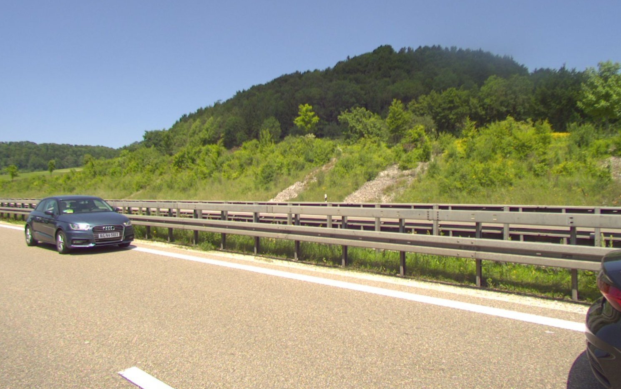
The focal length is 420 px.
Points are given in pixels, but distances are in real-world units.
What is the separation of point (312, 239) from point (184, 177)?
181ft

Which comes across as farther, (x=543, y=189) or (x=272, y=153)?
(x=272, y=153)

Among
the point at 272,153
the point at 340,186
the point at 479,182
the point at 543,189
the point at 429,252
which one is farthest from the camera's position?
the point at 272,153

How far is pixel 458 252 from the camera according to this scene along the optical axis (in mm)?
6495

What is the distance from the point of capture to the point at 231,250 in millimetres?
10822

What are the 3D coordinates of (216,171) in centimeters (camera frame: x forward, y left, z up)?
(5746, 1311, 305)

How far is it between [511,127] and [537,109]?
45.6 metres

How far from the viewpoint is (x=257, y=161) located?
53.3 m

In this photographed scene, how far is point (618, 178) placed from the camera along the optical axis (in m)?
26.1

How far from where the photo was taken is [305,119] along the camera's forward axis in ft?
178

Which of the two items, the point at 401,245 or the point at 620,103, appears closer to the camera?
the point at 401,245

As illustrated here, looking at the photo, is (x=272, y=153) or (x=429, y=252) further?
(x=272, y=153)

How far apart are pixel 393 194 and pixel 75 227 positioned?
25.3 m

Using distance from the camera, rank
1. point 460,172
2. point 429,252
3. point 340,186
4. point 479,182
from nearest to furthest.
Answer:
point 429,252
point 479,182
point 460,172
point 340,186

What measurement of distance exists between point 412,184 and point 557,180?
33.5 ft

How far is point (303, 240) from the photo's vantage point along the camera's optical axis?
8609mm

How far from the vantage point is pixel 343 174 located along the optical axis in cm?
4075

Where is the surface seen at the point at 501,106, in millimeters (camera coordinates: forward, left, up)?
(79833, -36526, 16299)

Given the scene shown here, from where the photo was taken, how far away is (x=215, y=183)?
5336cm

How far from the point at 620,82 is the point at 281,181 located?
3071cm

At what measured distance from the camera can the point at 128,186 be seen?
64.4m

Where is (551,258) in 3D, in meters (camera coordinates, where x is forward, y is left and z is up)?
(5.72, -3.27, -0.85)

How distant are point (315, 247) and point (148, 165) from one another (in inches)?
2767
